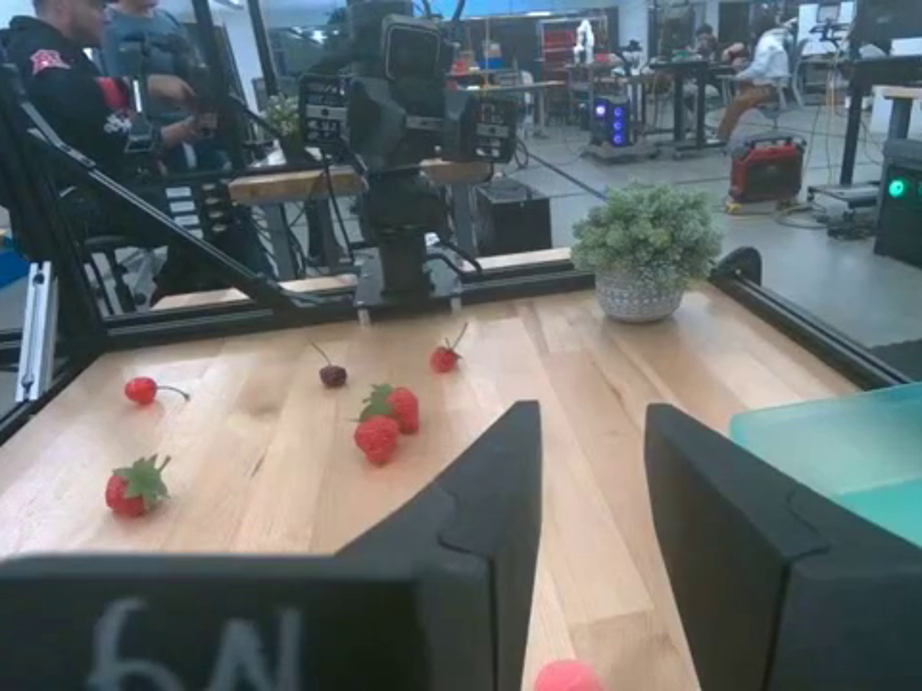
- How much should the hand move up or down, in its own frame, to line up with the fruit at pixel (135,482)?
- 17.7 cm down
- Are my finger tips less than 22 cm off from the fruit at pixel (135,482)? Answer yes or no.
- no
